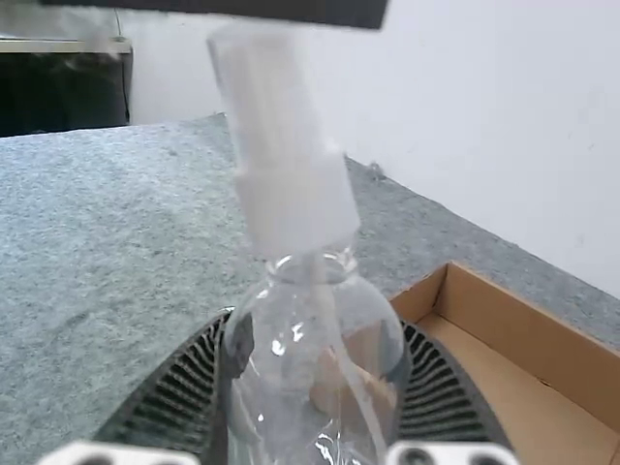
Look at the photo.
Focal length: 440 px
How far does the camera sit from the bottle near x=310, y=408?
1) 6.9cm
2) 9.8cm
2
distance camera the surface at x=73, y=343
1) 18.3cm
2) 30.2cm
2
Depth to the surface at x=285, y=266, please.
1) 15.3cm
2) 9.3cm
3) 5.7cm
2
